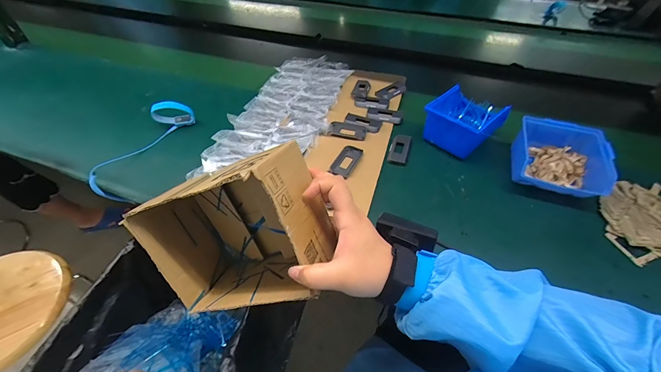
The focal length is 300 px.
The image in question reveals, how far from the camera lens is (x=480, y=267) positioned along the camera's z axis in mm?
302

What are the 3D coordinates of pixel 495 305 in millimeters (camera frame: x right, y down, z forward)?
(150, 109, 272)

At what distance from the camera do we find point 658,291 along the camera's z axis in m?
0.393

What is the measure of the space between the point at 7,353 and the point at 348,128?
0.808 m

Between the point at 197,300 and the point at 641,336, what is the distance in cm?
45.3

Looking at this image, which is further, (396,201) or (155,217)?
(396,201)

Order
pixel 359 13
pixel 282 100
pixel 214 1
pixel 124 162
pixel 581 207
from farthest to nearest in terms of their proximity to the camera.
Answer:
pixel 214 1, pixel 359 13, pixel 282 100, pixel 124 162, pixel 581 207

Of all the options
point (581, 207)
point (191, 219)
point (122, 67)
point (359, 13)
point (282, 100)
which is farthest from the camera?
point (359, 13)

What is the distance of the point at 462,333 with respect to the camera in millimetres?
261

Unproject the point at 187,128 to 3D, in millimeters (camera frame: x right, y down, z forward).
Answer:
(-299, -121, 628)

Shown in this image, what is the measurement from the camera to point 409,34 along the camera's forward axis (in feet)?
3.850

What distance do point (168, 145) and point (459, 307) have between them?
0.582 meters

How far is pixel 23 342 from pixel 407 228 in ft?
2.654

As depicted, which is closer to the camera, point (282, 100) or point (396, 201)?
point (396, 201)

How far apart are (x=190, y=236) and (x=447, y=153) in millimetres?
450

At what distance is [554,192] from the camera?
19.01 inches

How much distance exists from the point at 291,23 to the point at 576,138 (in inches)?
52.33

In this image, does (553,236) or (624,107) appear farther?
(624,107)

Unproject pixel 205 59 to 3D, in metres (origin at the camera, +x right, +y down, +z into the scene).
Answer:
(-0.353, -0.358, 0.852)

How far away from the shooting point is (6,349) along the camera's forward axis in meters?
0.597

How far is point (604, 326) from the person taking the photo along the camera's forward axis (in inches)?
10.10

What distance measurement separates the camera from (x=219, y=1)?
1.413 metres

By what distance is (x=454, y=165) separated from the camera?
1.768ft
